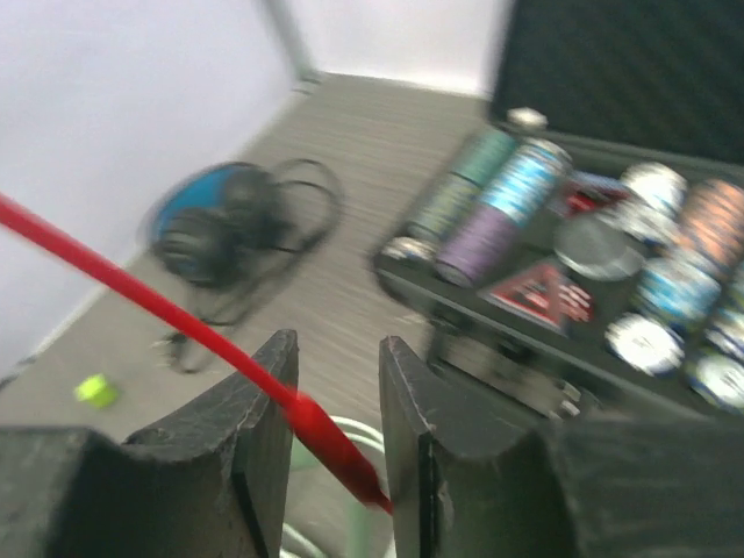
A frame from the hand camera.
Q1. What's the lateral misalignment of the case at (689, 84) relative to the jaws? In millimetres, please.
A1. right by 298

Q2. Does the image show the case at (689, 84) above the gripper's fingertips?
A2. yes

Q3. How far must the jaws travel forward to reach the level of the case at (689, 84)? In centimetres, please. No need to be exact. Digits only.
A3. 32

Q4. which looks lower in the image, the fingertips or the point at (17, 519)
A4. the point at (17, 519)

